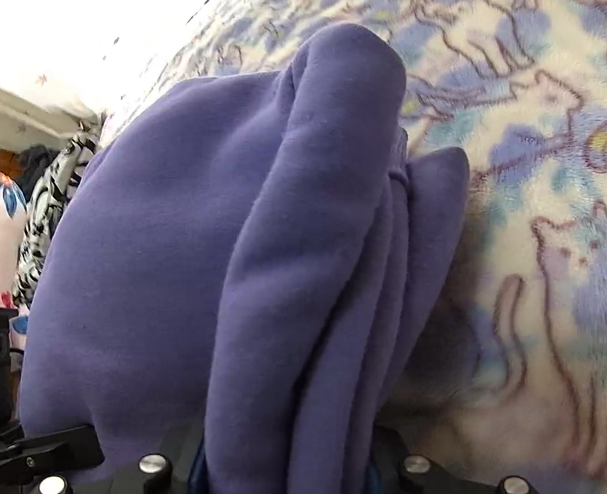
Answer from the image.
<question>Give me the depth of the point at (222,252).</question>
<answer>It's 4.3 inches away.</answer>
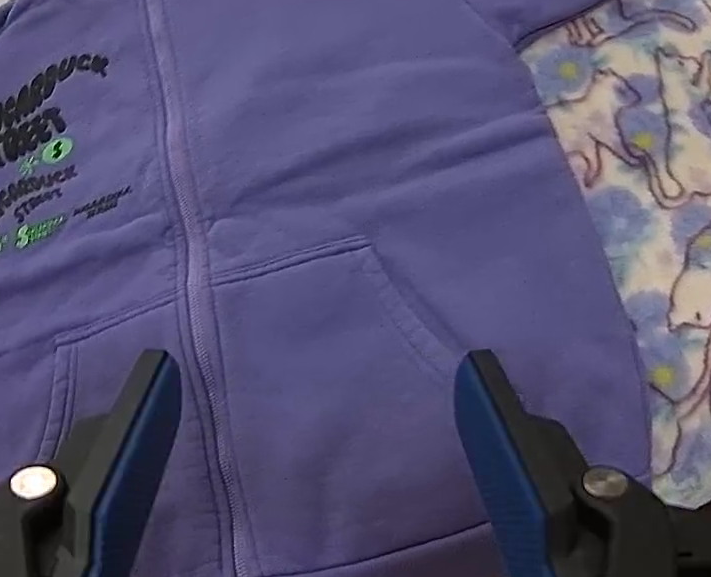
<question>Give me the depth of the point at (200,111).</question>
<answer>It's 16.6 inches away.</answer>
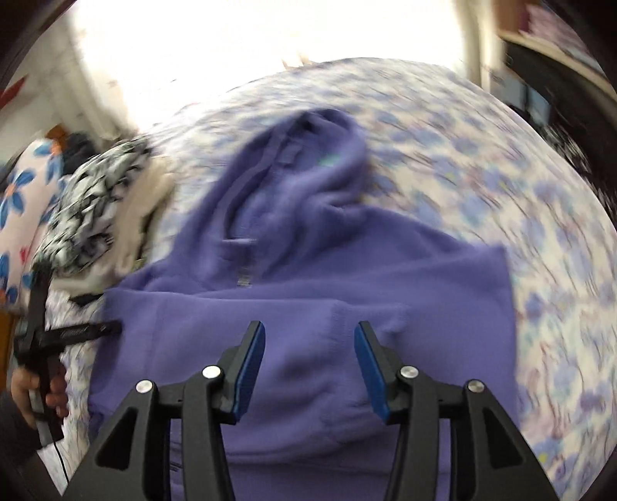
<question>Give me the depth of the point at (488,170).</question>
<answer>It's 9.6 inches away.</answer>
